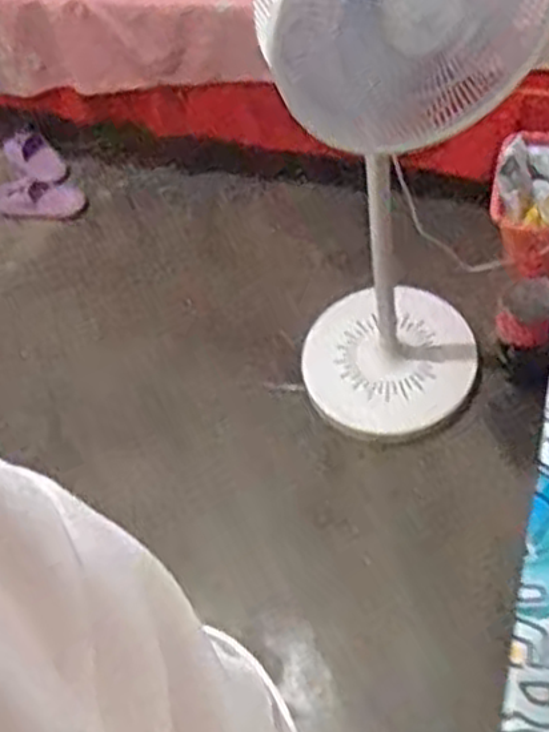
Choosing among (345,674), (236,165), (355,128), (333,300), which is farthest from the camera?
(236,165)

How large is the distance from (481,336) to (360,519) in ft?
1.36

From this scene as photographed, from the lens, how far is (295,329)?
6.241ft

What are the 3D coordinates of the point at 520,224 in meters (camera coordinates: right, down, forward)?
(0.454, -0.261, 1.649)

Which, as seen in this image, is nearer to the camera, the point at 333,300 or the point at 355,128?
the point at 355,128

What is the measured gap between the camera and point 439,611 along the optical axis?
164.6 centimetres

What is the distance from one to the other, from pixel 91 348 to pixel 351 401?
66.0 centimetres

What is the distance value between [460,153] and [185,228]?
642 millimetres

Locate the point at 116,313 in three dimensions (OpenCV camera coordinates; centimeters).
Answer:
(-35.3, -12.1, 211.4)

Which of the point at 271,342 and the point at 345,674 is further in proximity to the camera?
the point at 271,342

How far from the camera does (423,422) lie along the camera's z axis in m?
1.73

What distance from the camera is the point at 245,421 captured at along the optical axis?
1900 mm

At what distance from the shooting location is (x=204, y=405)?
1.95 metres

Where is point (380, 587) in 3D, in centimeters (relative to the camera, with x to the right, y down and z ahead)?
(19.5, 40.4, 171.1)

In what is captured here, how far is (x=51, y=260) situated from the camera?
2209 millimetres

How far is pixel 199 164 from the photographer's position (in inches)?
81.81

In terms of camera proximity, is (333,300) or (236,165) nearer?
(333,300)

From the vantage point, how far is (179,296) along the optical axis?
6.694ft

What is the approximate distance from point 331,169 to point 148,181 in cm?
45.4

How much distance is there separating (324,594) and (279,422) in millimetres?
343

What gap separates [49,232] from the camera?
2.20 meters

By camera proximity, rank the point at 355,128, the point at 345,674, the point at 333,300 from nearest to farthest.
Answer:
the point at 355,128, the point at 345,674, the point at 333,300

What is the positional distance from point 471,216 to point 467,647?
32.99 inches
